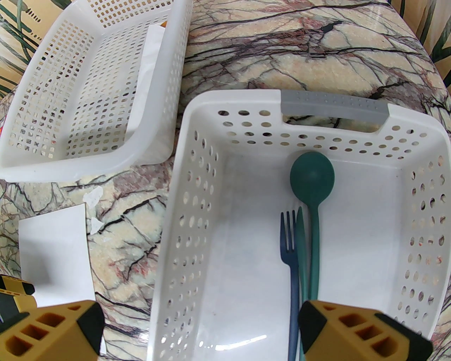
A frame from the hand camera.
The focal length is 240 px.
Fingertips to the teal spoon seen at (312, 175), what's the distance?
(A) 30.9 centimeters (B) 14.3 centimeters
(B) 14.3 centimeters
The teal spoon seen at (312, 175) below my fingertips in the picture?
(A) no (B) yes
(A) no
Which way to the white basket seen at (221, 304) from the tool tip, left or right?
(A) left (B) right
(B) right
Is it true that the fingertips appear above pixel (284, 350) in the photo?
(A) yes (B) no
(A) yes
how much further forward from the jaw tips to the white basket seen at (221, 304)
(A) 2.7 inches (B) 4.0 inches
(A) 2.7 inches
